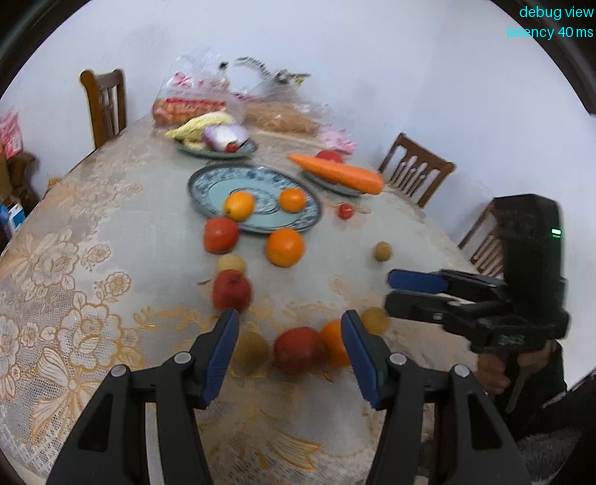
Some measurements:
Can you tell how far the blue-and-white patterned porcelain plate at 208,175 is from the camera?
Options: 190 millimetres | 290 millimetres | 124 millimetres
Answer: 290 millimetres
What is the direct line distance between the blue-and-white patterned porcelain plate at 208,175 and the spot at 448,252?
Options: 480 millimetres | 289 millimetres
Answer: 480 millimetres
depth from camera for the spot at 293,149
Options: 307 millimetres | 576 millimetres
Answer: 576 millimetres
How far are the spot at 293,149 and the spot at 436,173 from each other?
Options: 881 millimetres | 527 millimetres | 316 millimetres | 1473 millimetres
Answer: 881 millimetres
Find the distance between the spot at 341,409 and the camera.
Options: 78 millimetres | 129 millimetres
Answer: 129 millimetres
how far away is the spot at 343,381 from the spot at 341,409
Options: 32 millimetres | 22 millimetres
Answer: 22 millimetres
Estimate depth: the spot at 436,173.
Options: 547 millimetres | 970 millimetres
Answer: 970 millimetres
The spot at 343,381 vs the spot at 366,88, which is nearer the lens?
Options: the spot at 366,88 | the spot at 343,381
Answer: the spot at 343,381
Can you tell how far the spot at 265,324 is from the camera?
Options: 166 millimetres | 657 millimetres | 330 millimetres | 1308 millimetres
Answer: 166 millimetres
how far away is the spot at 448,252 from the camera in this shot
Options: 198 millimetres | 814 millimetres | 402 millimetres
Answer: 402 millimetres
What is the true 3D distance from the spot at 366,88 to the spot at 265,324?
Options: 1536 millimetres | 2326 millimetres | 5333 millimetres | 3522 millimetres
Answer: 1536 millimetres
